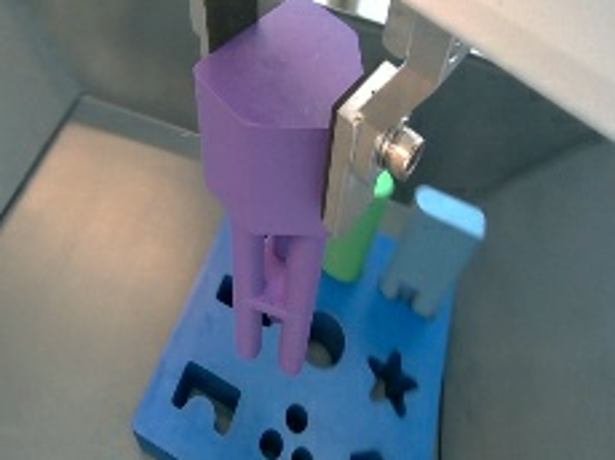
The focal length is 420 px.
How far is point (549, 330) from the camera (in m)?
0.360
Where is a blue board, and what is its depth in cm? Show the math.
Pixel: (332, 458)
Endpoints: (155, 373), (438, 415)
Span in the image = √((438 - 155)² + (415 - 373)²) = 286 px
True span ≈ 24.0 cm
Distance from the camera = focal length × true span / span in the image = 420 × 24.0 / 286 = 35.2 cm
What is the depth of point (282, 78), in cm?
14.2
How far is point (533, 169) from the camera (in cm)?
44.2
